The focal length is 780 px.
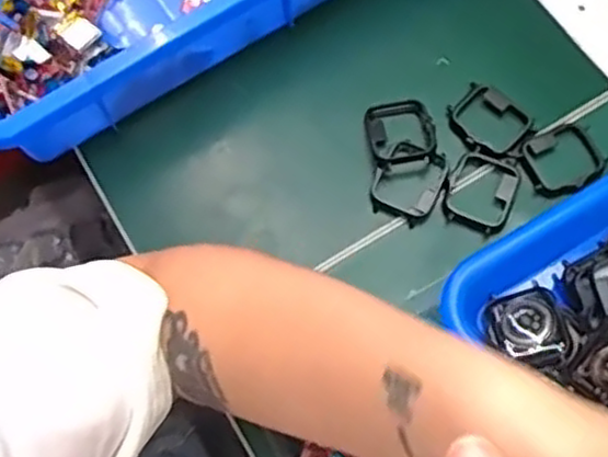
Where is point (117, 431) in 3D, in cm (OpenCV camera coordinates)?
(-7.1, 7.7, 30.6)

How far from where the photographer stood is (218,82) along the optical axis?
48.2cm

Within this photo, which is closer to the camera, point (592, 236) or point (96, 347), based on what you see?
point (96, 347)

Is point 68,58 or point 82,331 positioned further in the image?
point 68,58

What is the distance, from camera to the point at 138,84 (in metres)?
0.446

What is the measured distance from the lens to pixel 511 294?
397 mm

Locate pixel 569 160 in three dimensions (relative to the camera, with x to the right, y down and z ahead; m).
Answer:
(0.152, -0.039, 0.440)

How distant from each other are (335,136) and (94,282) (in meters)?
0.187

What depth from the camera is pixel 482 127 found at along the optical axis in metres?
0.454

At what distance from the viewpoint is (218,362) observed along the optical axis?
0.312 meters

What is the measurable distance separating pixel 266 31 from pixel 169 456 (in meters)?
0.339

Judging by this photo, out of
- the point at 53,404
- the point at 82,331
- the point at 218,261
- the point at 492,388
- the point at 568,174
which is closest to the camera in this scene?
the point at 492,388

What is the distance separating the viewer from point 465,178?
0.444 meters

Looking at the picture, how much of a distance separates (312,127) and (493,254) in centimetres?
13.9

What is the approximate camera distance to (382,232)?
440 mm

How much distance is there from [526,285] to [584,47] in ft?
0.565

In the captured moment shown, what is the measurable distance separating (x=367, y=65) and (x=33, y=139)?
0.197m

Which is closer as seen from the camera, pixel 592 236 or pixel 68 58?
pixel 592 236

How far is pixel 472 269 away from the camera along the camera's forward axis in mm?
389

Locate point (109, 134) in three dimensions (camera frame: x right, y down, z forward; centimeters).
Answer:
(-11.5, -5.6, 47.0)

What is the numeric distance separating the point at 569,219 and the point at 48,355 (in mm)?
257

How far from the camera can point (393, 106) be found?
0.456 metres

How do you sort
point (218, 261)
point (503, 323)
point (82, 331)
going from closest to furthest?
point (82, 331)
point (218, 261)
point (503, 323)
